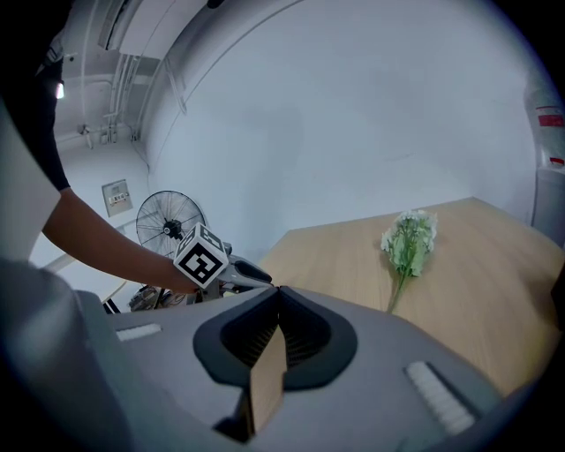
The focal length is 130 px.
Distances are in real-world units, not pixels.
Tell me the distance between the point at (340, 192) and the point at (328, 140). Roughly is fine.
25 centimetres

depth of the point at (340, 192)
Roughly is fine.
60 centimetres

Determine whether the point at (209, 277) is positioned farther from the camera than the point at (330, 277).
no

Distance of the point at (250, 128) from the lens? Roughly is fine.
69 centimetres

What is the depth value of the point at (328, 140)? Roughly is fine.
53 centimetres

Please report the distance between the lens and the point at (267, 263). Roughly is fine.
51 centimetres

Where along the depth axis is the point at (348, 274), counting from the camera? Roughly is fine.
30 centimetres

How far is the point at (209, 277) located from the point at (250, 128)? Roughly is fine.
82 centimetres

